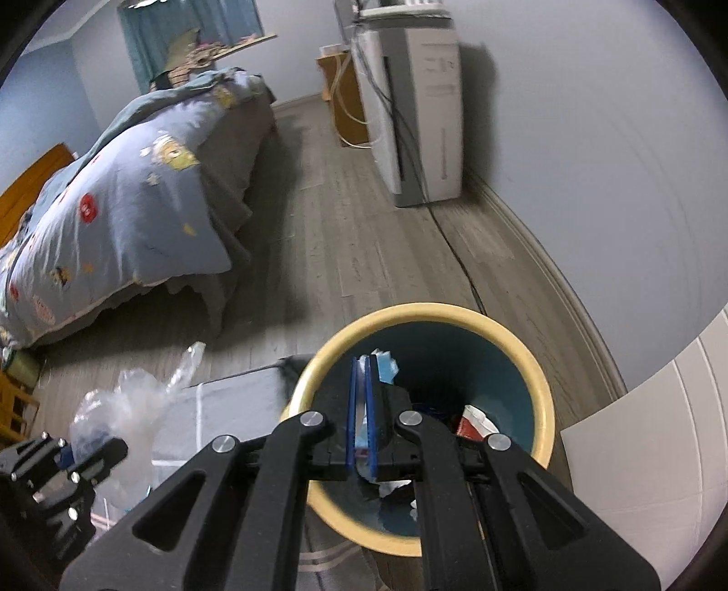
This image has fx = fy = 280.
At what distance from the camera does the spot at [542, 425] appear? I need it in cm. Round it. Its depth is about 20 centimeters.
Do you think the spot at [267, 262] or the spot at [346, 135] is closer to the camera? The spot at [267, 262], I think.
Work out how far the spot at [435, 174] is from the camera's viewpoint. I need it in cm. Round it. It's about 78 centimeters away.
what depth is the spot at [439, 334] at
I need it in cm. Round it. That's 31 centimeters.
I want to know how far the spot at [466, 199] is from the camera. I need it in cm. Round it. It's roughly 85 centimeters from the lens.
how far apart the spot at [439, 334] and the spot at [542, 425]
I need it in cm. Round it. Looks like 16 centimeters.
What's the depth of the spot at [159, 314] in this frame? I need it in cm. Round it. The depth is 77 centimeters.
